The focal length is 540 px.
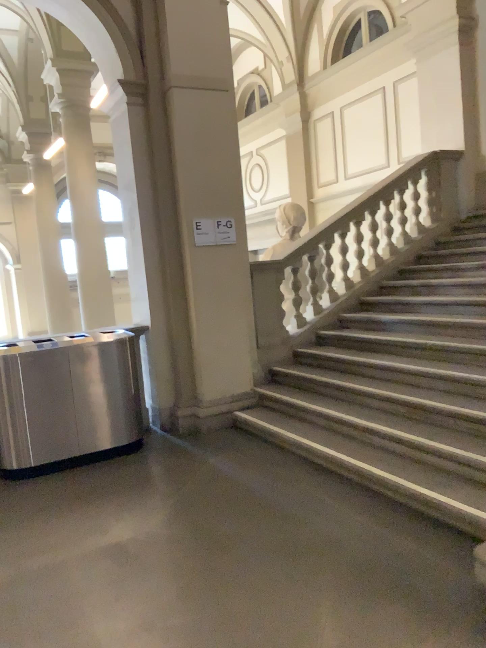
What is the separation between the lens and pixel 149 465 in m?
4.23

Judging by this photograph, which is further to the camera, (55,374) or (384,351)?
(384,351)

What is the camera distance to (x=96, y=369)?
4.40m

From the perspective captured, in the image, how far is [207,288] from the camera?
4957 mm

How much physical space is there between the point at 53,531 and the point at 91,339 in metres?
1.62

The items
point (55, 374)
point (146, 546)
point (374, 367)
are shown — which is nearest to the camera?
point (146, 546)

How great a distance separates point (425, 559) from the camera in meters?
2.58

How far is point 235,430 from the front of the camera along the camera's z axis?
16.4 feet

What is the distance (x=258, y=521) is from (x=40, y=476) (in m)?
1.95

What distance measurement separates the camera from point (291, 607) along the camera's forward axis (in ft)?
7.59

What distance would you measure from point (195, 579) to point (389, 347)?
9.73 ft

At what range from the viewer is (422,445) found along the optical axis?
3420 mm

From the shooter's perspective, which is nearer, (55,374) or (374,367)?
(55,374)

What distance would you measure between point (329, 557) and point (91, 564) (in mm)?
1222

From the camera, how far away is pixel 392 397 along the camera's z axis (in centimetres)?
412

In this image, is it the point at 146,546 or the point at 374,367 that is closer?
the point at 146,546

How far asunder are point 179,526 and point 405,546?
1.25 meters

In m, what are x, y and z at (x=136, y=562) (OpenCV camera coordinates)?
(-0.55, 1.23, 2.79)

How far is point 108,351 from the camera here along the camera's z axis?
14.6 feet

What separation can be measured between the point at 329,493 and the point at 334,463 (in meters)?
0.31

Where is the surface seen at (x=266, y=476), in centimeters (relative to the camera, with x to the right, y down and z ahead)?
(15, 108, 381)

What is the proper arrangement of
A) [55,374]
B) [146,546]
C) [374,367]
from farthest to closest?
[374,367], [55,374], [146,546]

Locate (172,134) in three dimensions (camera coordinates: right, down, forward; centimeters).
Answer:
(-66, -173, 500)
